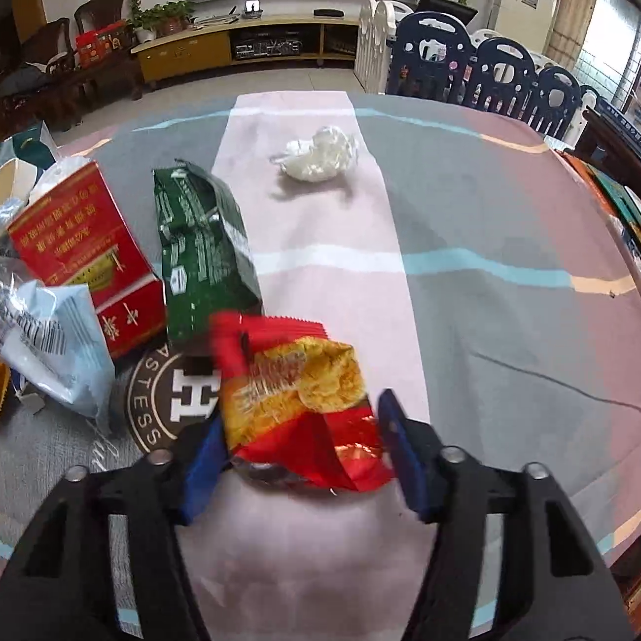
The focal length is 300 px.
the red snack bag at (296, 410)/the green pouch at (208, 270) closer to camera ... The red snack bag.
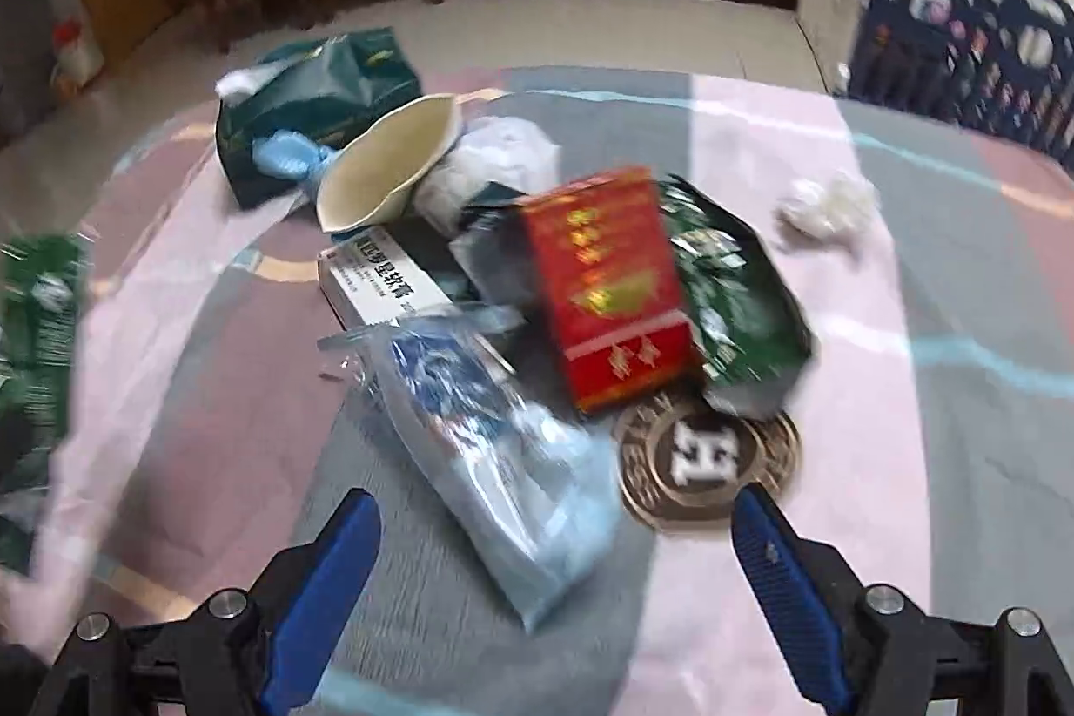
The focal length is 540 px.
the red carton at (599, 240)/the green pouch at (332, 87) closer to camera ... The red carton.
